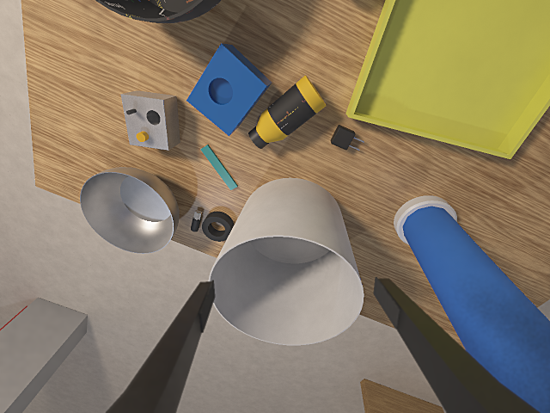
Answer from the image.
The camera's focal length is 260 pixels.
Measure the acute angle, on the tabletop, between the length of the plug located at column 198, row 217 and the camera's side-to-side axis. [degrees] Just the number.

70

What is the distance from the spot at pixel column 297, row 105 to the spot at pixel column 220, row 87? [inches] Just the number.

4

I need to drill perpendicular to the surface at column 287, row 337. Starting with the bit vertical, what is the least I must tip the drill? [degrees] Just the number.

88

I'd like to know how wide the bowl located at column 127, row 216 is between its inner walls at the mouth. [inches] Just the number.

6

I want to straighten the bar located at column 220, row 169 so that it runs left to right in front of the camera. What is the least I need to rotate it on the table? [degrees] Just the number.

58

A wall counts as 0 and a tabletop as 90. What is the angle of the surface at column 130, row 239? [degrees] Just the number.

14

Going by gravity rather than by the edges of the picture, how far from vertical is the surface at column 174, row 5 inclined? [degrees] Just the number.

90

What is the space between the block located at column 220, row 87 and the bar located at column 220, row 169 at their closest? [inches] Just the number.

2

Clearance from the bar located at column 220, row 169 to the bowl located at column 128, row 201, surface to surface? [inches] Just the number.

3

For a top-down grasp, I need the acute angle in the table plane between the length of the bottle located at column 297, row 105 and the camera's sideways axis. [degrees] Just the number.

39

